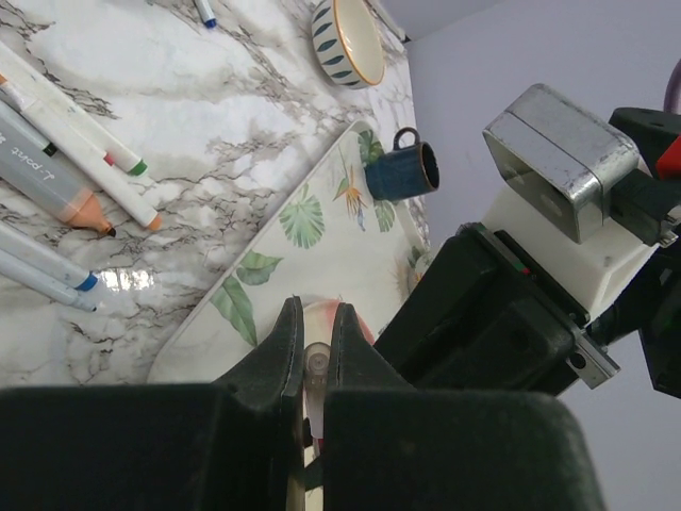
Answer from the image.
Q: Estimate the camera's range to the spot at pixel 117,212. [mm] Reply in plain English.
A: The camera is separated from the spot at pixel 117,212 by 259 millimeters.
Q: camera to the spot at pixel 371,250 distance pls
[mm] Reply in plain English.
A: Looking through the camera, the spot at pixel 371,250 is about 525 millimeters away.
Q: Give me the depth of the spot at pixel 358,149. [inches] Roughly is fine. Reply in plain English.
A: From the lens, the spot at pixel 358,149 is about 21 inches away.
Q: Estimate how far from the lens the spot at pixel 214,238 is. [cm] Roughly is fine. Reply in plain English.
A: From the viewpoint of this photo, the spot at pixel 214,238 is 32 centimeters away.
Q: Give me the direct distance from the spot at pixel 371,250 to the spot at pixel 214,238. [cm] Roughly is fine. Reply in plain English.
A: distance from the spot at pixel 371,250 to the spot at pixel 214,238 is roughly 24 centimeters
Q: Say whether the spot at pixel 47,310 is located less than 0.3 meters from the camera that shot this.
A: yes
